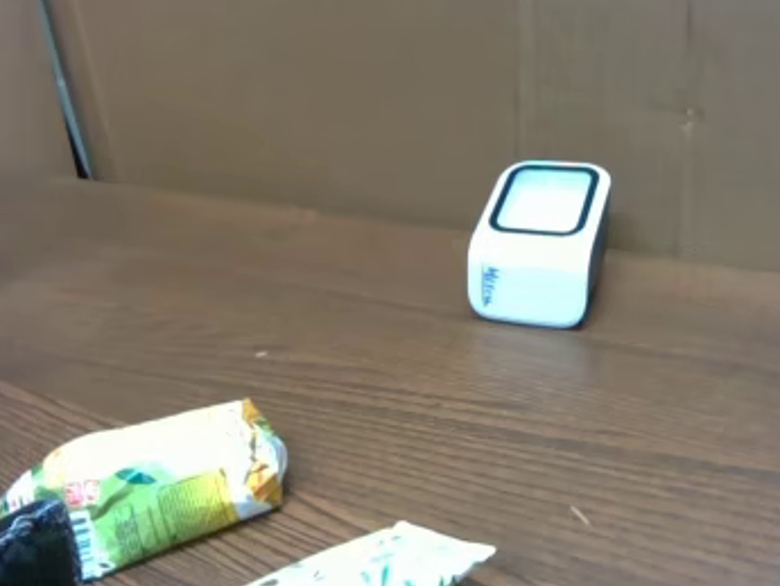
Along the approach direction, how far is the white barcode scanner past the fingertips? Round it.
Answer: 41 centimetres from the fingertips.
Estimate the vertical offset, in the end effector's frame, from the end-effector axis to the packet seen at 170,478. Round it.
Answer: Shift 16 centimetres down.
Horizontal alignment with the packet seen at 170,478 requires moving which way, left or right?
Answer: left
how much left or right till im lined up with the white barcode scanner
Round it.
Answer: Roughly 7 centimetres to the right.
